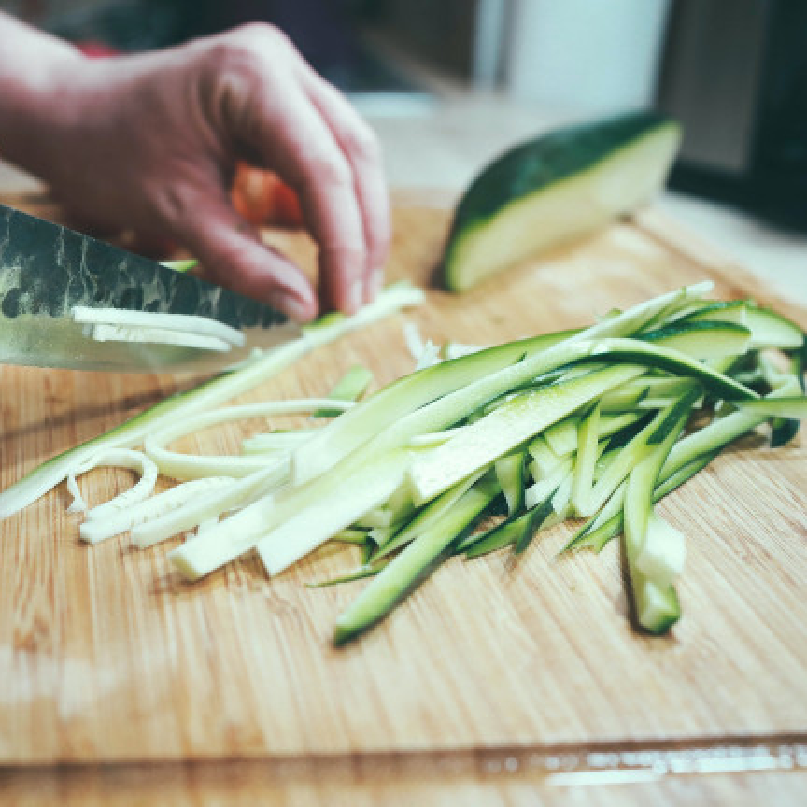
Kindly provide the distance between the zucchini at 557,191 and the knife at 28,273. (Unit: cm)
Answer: 26.5 cm
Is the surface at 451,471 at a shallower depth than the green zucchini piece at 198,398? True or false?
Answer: true
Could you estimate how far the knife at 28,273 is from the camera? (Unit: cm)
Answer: 39.8 cm
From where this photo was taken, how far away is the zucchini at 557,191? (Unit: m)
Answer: 0.570 m
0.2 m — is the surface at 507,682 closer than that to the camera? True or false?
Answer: false
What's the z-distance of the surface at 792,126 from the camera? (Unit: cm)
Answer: 63.7 cm
